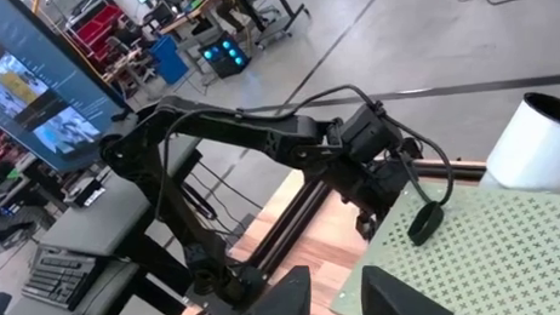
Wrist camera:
Is the black clip at [428, 218] less than 230mm from the gripper's fingertips?
Options: Yes | No

No

